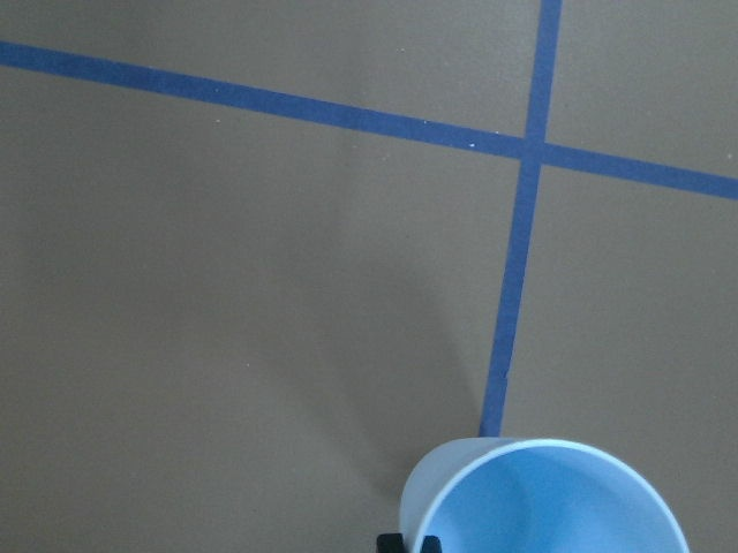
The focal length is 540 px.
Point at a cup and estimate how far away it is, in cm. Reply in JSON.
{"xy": [534, 512], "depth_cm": 22.9}
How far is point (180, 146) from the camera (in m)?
0.229
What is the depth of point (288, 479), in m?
0.237
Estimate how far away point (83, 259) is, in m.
0.226
